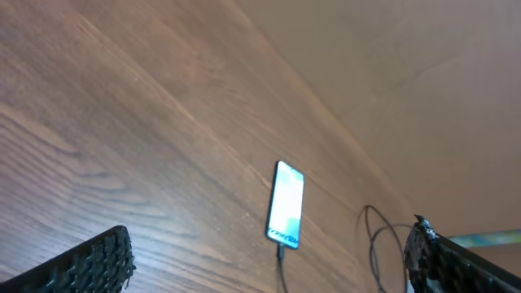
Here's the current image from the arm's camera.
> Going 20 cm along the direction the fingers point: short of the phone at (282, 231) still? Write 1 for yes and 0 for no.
1
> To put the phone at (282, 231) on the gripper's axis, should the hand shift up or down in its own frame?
down
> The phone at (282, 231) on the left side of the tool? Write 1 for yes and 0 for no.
0
